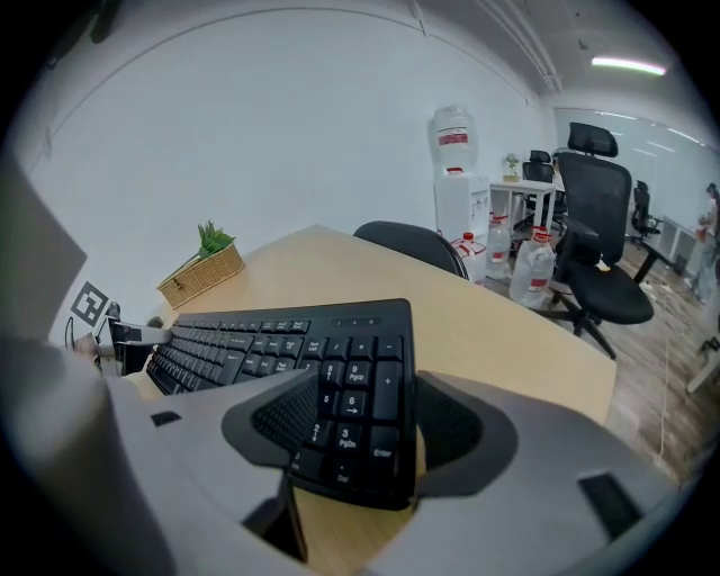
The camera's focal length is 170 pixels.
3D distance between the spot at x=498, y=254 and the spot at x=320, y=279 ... 146.7 cm.
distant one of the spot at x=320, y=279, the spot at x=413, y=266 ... The spot at x=320, y=279.
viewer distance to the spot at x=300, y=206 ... 76.7 cm.
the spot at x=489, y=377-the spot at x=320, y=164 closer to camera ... The spot at x=489, y=377.
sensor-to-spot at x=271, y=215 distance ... 72.3 cm.
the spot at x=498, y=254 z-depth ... 113.2 cm.
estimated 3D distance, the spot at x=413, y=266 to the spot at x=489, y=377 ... 18.5 cm.
